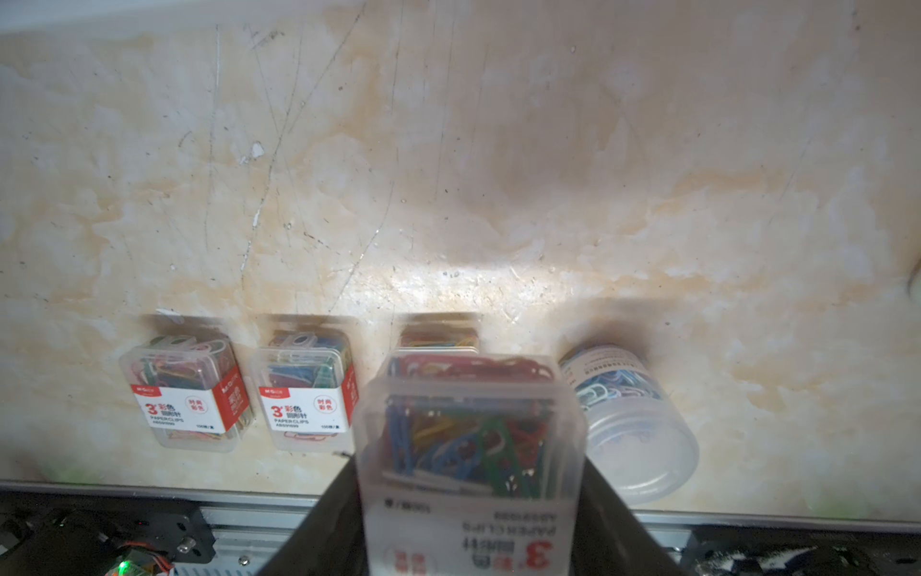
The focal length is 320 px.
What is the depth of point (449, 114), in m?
0.149
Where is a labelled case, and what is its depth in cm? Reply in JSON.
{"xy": [180, 373], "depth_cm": 18.5}
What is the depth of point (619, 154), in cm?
15.2
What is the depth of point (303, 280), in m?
0.186
